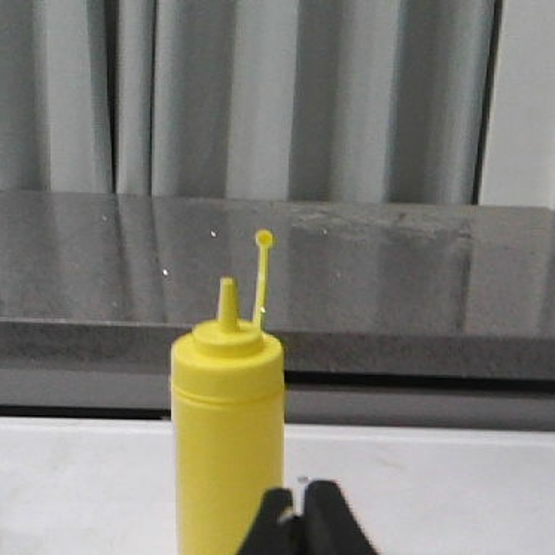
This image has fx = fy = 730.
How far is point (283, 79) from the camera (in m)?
1.109
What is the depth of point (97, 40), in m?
1.096
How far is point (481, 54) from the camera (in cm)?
108.0
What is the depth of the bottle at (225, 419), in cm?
38.5
